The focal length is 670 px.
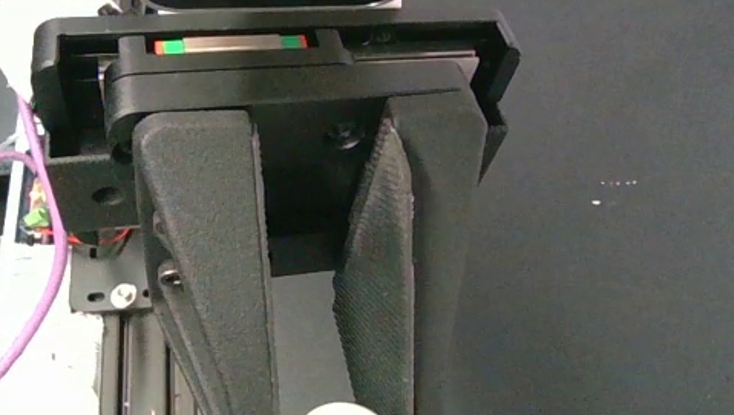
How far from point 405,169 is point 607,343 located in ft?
1.28

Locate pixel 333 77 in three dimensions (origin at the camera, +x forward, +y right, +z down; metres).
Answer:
(0.133, -0.007, -0.026)

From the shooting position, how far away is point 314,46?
0.454 feet

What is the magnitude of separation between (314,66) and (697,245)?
47.8cm

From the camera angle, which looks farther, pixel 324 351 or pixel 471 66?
pixel 324 351

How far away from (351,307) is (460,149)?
43 mm

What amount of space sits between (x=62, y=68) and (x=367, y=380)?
0.09 meters

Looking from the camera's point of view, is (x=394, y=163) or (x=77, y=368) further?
(x=77, y=368)

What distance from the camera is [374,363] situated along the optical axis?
5.55 inches

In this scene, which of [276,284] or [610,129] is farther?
[610,129]

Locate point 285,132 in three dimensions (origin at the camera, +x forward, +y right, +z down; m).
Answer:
(0.133, -0.017, -0.015)

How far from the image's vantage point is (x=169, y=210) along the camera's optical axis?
4.67 inches

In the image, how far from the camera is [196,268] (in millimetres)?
120

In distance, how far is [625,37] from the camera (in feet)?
2.04

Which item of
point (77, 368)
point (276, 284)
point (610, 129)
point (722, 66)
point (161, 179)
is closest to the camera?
point (161, 179)

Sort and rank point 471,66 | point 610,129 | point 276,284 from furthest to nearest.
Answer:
point 610,129, point 276,284, point 471,66

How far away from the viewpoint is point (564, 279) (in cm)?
49.5

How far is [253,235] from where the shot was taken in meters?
0.12

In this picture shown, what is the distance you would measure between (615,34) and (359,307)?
1.828ft

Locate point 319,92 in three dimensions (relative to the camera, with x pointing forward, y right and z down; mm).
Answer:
(130, -10, -23)

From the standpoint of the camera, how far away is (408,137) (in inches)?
5.34

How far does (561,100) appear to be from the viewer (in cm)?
57.4

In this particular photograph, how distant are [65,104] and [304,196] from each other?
5.4cm
